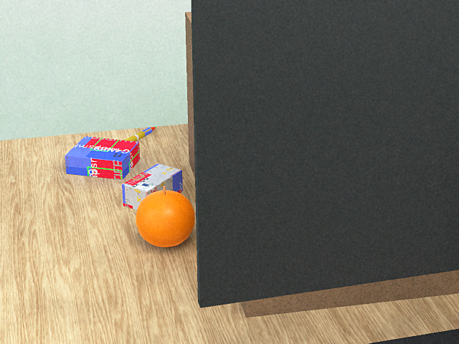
Question: Checking: how far is the point at 191,115 from my camera right now?
Answer: 122.1 centimetres

Question: Checking: how far is the box at 150,184 from my camera right now?
Answer: 114.6 centimetres

Question: Checking: how far is the point at 178,228 from my camera right now?
Answer: 103.3 centimetres

